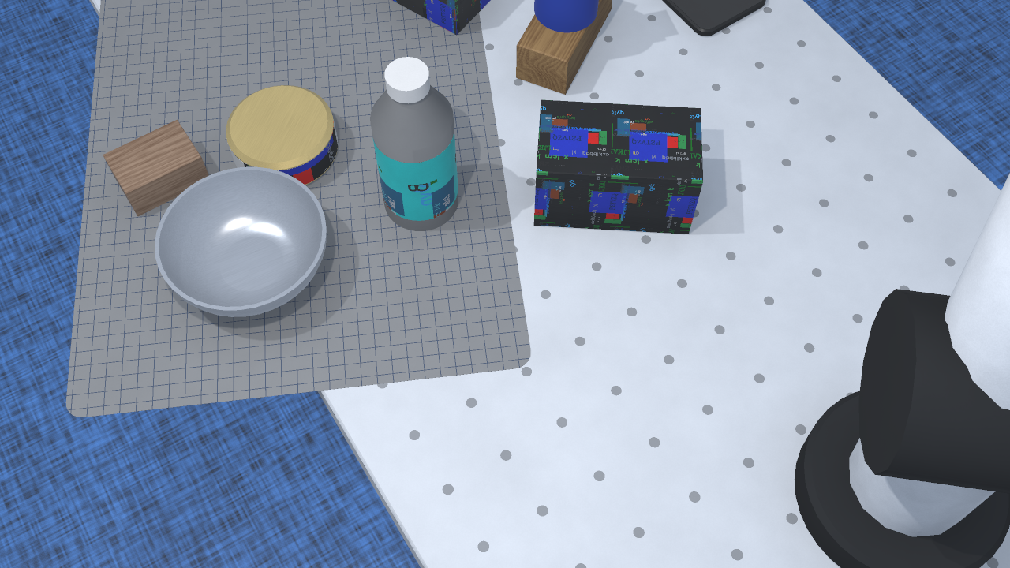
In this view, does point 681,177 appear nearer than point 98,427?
Yes

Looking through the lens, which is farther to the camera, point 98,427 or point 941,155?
point 98,427

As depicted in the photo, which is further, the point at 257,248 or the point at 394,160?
the point at 257,248

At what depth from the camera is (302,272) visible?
0.808 m

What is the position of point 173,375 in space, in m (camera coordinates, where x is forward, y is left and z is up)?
(0.777, 0.240, -0.066)

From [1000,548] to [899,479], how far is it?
0.138 metres

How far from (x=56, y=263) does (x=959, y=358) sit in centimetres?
156.5

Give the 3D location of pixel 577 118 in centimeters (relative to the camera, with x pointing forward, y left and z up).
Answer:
(80.4, -5.5, 12.4)

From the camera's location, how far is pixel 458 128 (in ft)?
2.920

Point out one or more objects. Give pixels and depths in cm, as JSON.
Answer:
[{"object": "block", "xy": [156, 166], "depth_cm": 83.1}, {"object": "bowl", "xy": [241, 241], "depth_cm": 82.9}]

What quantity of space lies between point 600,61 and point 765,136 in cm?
15.5

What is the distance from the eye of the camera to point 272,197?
0.830 m

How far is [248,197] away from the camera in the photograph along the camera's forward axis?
832 millimetres

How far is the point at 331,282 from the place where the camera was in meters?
0.816

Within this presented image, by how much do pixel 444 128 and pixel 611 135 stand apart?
128 millimetres

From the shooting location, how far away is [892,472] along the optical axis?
573 mm

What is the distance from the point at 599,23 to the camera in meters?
0.930

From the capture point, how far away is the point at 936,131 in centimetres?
89.0
